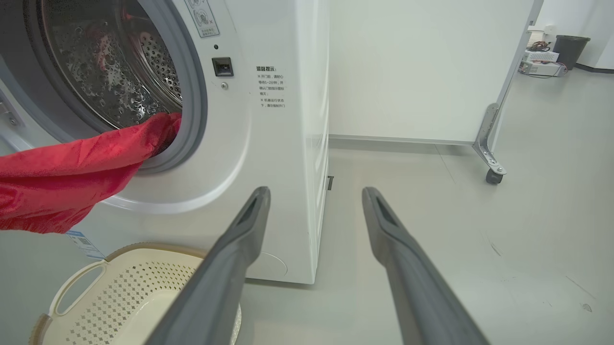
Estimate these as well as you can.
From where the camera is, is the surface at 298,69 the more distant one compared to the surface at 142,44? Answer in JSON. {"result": false}
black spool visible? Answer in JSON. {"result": false}
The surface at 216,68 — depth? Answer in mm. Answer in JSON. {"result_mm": 273}
